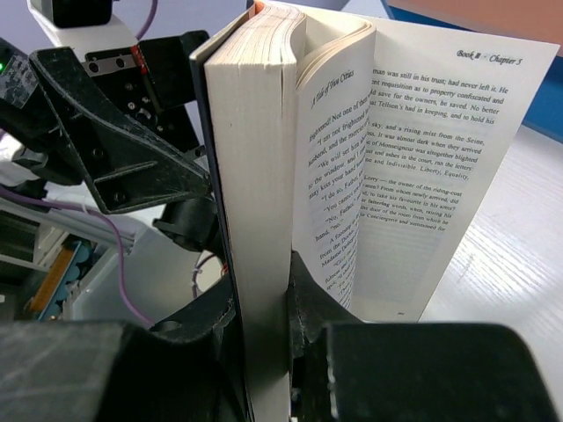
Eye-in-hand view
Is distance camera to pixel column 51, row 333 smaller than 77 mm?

yes

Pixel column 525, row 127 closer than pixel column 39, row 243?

yes

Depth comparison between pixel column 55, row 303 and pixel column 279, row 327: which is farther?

Pixel column 55, row 303.

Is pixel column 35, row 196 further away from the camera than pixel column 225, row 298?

yes

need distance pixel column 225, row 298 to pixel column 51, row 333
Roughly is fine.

Close to 60 mm.

